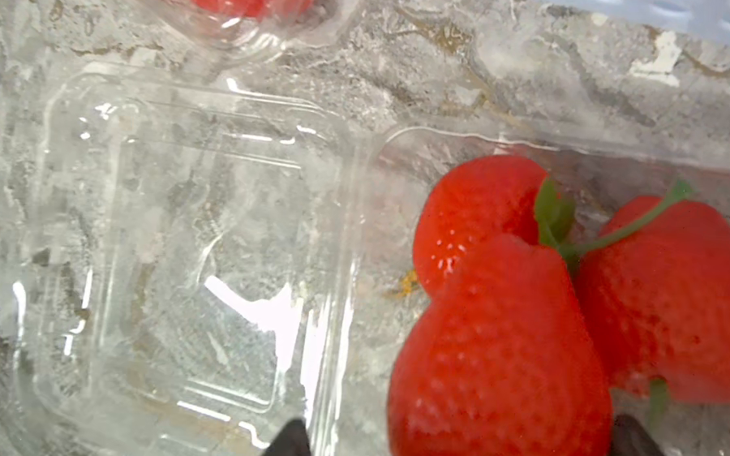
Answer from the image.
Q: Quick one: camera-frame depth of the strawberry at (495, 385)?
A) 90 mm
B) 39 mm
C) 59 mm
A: A
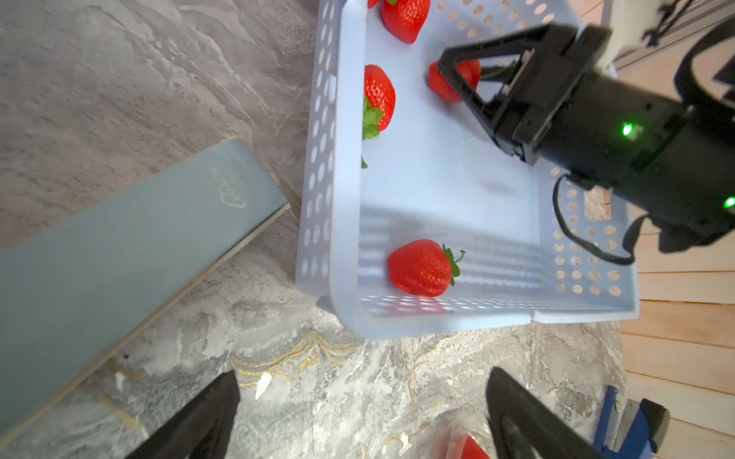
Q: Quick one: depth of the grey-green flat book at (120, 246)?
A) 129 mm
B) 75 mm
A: B
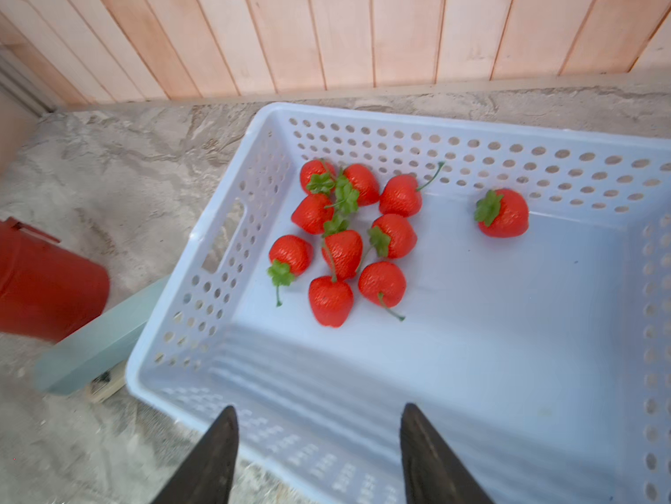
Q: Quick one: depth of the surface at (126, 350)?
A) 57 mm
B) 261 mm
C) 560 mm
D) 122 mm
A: B
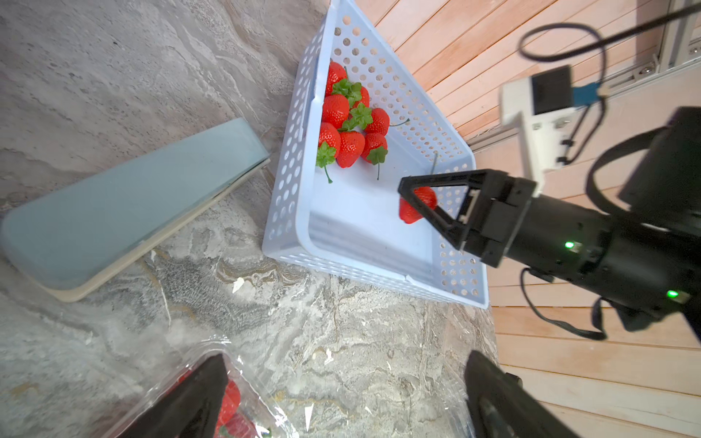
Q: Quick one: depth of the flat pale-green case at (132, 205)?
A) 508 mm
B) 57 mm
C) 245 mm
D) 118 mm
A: D
